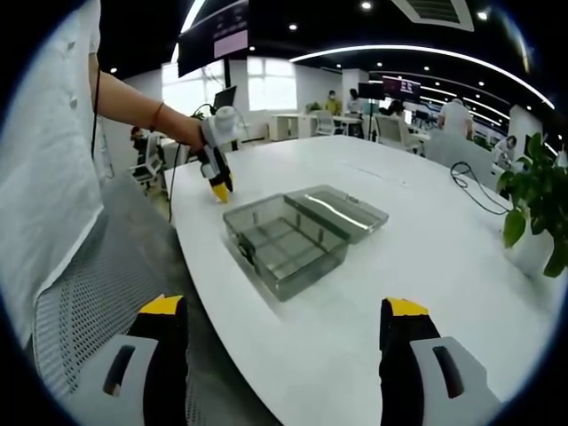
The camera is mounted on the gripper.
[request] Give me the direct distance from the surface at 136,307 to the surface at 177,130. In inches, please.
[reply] ~12.8 inches
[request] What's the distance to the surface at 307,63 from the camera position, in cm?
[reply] Somewhere near 448.7 centimeters.
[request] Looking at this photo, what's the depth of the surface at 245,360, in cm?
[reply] Maybe 14.4 centimeters.
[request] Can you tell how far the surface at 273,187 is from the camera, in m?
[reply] The depth is 0.481 meters.
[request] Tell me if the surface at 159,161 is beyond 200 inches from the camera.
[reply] No
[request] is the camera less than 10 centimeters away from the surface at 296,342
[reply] No
